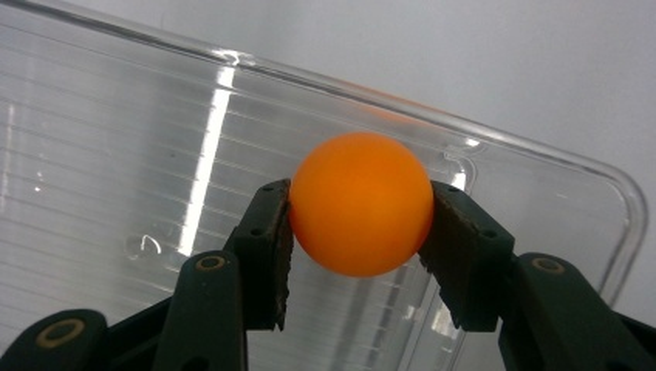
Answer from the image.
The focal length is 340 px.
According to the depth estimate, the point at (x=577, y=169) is 139 mm from the camera.
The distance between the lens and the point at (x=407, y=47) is 134 mm.
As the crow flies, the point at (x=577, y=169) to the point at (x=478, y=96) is 52 mm.
